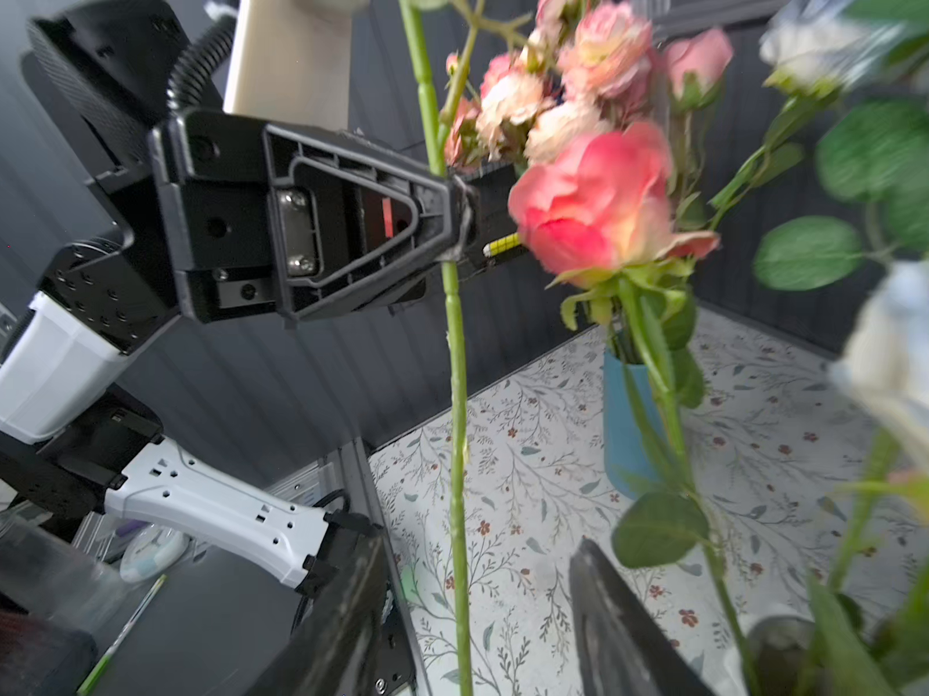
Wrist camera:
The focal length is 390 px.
Question: Would the pink rose at x=590, y=206 have to move leftward in the image to sit directly above or below the serrated leaf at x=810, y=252?
Answer: no

Question: Measured horizontally, which is nearer the left border of the photo: the serrated leaf or the pink rose at x=590, y=206?
Answer: the pink rose

